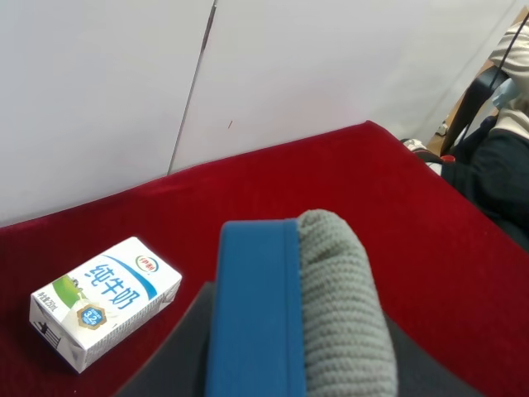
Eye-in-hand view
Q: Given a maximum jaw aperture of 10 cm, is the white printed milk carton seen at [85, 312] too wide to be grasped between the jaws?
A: no
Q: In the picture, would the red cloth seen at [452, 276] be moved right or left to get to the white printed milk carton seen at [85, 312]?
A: left
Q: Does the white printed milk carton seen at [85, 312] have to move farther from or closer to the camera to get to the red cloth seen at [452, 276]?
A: farther
